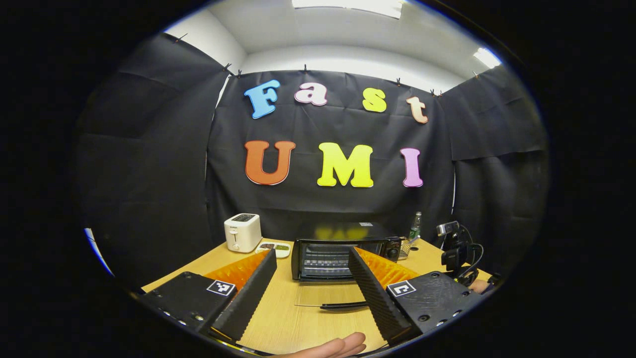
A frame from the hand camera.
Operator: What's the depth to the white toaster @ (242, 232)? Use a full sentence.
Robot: Seen from the camera, the white toaster @ (242, 232) lies at a depth of 60.4 cm.
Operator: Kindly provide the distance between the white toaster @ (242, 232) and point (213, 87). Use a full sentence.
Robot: The actual distance between the white toaster @ (242, 232) and point (213, 87) is close to 111.1 cm.
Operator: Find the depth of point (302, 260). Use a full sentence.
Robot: Point (302, 260) is at a depth of 45.2 cm.
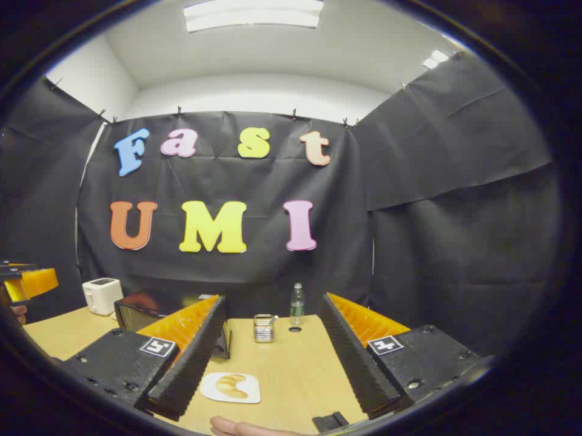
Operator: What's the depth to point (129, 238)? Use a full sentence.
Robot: Seen from the camera, point (129, 238) lies at a depth of 81.7 cm.
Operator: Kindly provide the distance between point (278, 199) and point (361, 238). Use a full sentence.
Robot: The actual distance between point (278, 199) and point (361, 238) is close to 52.8 cm.
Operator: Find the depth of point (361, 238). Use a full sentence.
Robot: Point (361, 238) is at a depth of 104.6 cm.
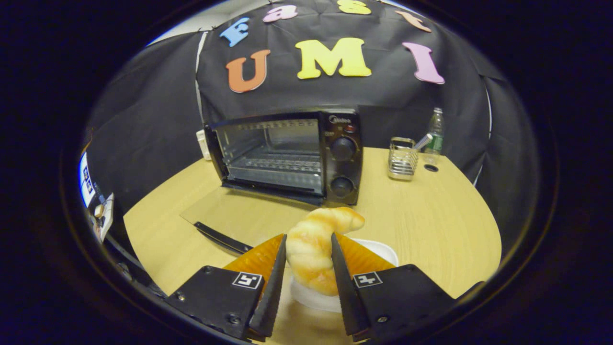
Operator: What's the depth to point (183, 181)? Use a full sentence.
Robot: Seen from the camera, point (183, 181) lies at a depth of 45.9 cm.
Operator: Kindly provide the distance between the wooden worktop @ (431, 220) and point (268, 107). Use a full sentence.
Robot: The actual distance between the wooden worktop @ (431, 220) and point (268, 107) is close to 86.9 cm.
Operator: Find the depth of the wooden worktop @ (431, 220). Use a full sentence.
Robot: The wooden worktop @ (431, 220) is at a depth of 21.4 cm.
